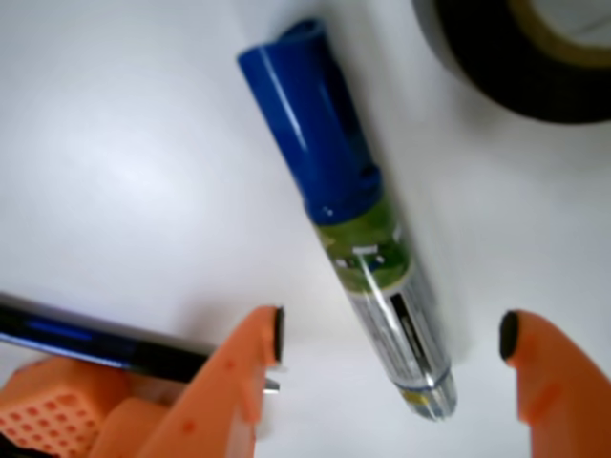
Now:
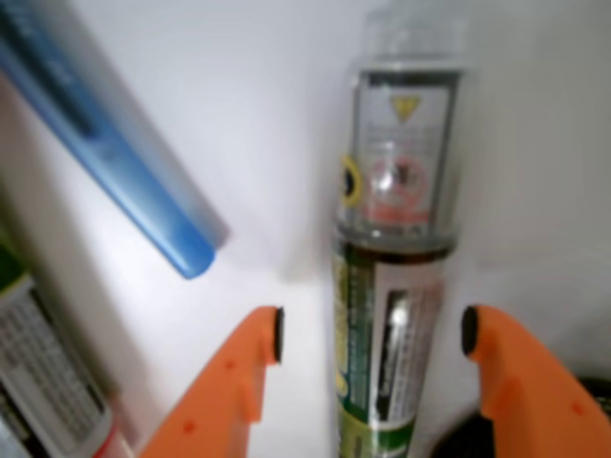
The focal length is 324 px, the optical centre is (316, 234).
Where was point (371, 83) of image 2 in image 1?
moved
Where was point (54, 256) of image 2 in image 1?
out of view
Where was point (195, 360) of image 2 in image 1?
out of view
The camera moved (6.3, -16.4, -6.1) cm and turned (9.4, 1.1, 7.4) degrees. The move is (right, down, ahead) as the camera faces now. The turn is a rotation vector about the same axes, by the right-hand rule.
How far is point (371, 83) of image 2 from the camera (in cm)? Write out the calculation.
In image 1: it moved, so can't triangulate
Depth ≈ 5.0 cm
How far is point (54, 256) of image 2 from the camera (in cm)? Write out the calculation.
In image 1: out of view, so can't triangulate
Depth ≈ 6.6 cm
